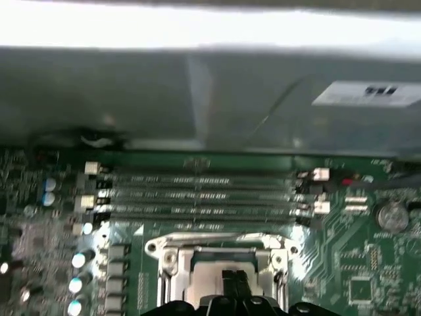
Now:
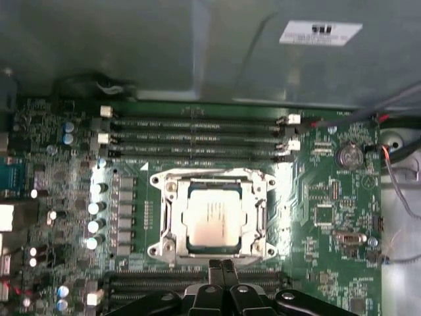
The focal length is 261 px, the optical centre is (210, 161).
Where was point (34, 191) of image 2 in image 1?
[5, 264]
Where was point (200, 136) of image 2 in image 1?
[206, 193]
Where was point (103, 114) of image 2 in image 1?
[88, 171]
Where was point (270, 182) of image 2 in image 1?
[292, 249]
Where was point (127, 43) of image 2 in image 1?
[103, 103]
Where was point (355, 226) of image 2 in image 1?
[402, 304]
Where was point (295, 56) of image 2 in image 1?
[331, 115]
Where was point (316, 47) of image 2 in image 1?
[365, 108]
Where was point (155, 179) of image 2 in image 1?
[152, 246]
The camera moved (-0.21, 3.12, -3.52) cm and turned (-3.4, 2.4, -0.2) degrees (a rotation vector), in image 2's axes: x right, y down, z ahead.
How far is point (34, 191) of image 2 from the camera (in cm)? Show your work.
Same point in image 1: (5, 264)
Lens distortion: small
Corrected for the turn = (5, 264) rotated by (3.4, -2.4, 0.2) degrees = (-9, 249)
Disparity in y = 249 − 191 = 58 px
Pixels from centre = 249 − 161 = 88 px
Depth = (focal length × move down − pixels from centre × move ahead) / disparity = (261 × 3.12 − 88 × (-3.52)) / 58 = (814.32 − (-309.76)) / 58 = 1124.08 / 58 = 19.4 cm
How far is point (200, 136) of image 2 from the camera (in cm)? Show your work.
Same point in image 1: (206, 193)
Lens distortion: small
Corrected for the turn = (206, 193) rotated by (3.4, -2.4, 0.2) degrees = (195, 177)
Disparity in y = 177 − 136 = 41 px
Pixels from centre = 177 − 161 = 16 px
Depth = (focal length × move down − pixels from centre × move ahead) / disparity = (261 × 3.12 − 16 × (-3.52)) / 41 = (814.32 − (-56.32)) / 41 = 870.64 / 41 = 21.2 cm
